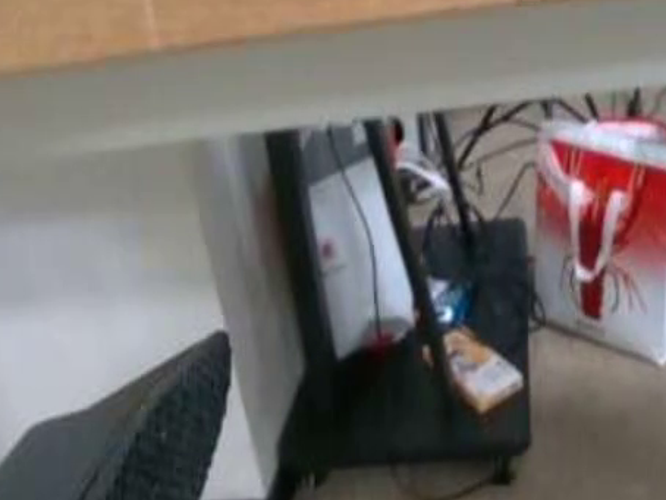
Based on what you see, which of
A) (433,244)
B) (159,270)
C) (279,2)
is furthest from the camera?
(433,244)

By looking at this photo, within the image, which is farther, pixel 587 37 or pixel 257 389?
pixel 257 389

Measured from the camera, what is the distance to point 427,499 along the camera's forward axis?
113.0cm

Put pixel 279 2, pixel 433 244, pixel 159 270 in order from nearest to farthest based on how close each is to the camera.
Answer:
pixel 279 2 < pixel 159 270 < pixel 433 244

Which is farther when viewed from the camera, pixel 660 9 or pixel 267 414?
pixel 267 414

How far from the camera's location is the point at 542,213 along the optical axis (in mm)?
1405

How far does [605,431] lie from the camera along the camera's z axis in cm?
114.2

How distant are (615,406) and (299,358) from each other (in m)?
0.563

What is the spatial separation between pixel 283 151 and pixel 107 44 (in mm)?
905

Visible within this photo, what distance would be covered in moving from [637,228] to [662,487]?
0.388m

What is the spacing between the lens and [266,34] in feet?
0.691

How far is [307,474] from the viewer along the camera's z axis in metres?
1.184

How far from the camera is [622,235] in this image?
4.197 ft

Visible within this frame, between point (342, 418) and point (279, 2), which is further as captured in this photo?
point (342, 418)

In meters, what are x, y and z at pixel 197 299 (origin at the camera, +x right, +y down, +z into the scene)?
(-0.190, 0.057, 1.088)

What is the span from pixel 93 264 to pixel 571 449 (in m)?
0.766

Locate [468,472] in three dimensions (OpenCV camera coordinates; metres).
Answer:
(0.224, 0.277, 1.151)

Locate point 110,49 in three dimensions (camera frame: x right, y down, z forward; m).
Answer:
(-0.061, -0.042, 0.220)

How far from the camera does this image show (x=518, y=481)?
111.1cm

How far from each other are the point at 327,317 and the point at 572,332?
0.517 metres

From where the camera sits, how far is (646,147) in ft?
4.032

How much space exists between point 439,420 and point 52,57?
99.6 cm

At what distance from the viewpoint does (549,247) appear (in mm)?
1410
